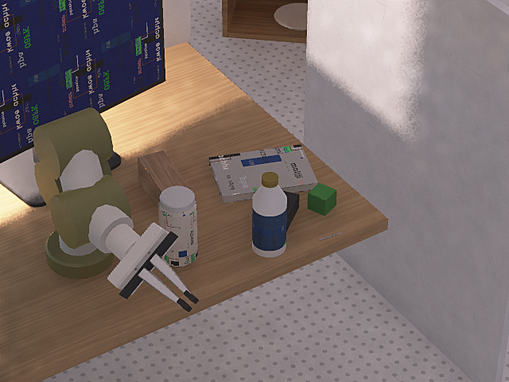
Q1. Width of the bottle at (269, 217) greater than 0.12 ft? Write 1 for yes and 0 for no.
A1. 1

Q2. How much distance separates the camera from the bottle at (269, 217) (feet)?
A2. About 8.4 ft.

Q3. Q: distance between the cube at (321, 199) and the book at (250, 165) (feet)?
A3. Around 0.6 ft.

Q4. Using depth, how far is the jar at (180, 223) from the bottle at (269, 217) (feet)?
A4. Approximately 0.5 ft.

